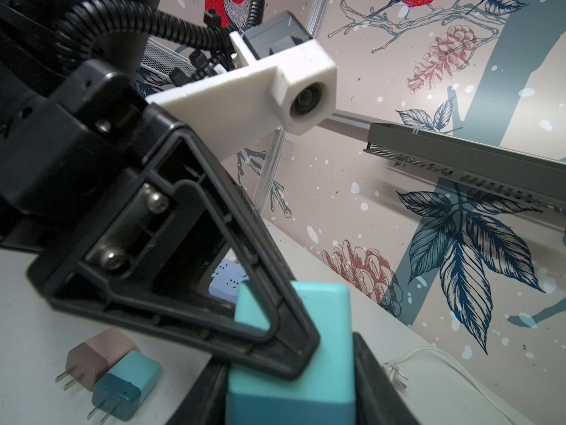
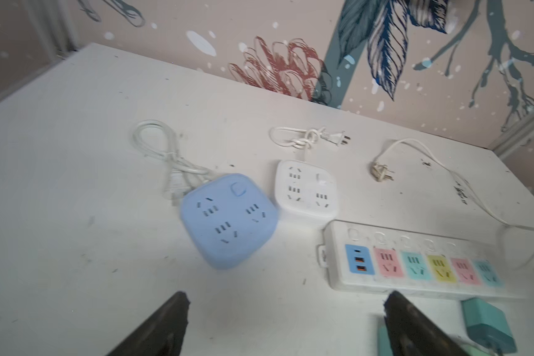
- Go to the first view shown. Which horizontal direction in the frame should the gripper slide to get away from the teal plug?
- right
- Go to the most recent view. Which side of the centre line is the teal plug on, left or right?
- right
